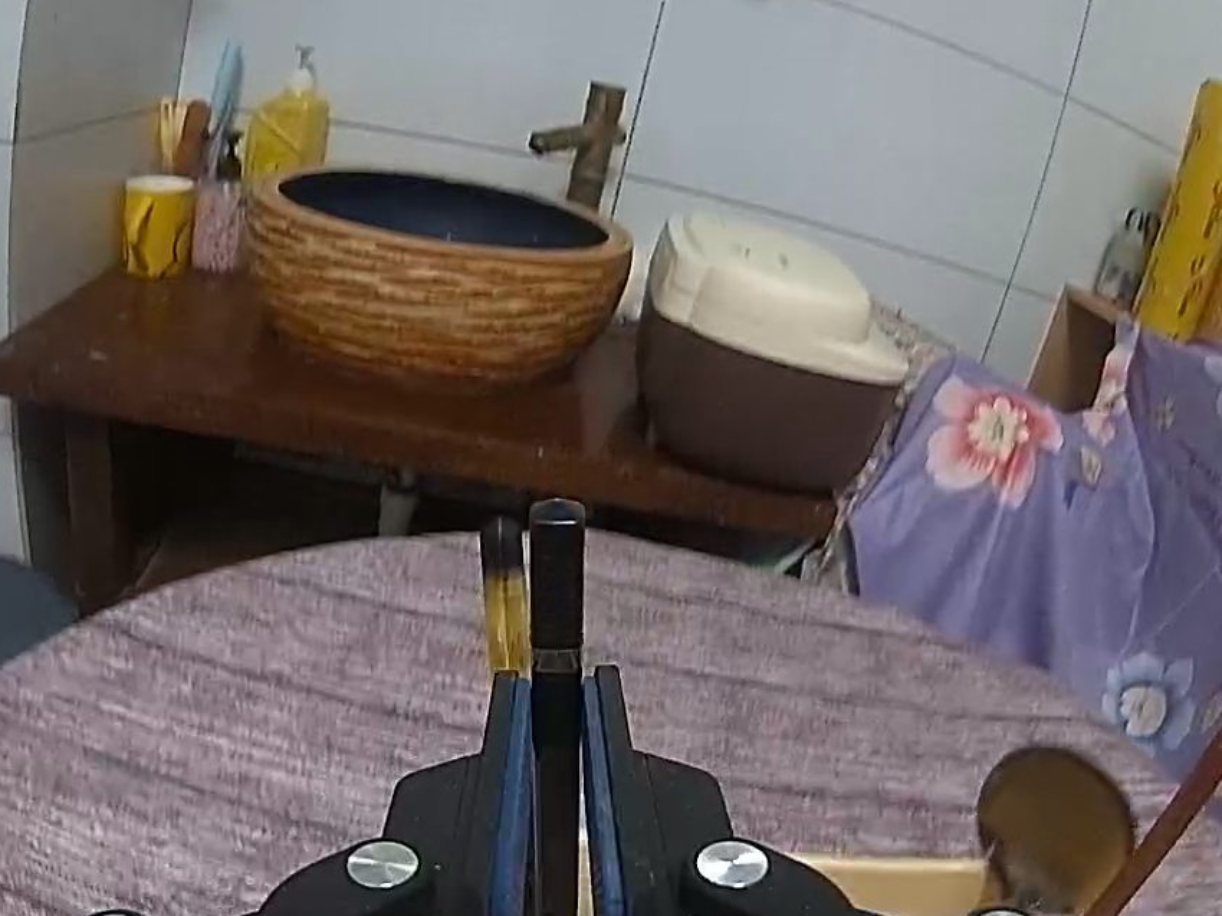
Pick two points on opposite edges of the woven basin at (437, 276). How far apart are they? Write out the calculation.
Physical span ≈ 34.6 cm
Opposite edges: (242, 251), (614, 311)
Span in the image = √((614 − 242)² + (311 − 251)²) = 377 px
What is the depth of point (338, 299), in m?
0.71
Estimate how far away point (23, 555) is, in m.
0.83
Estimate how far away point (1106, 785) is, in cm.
16.3
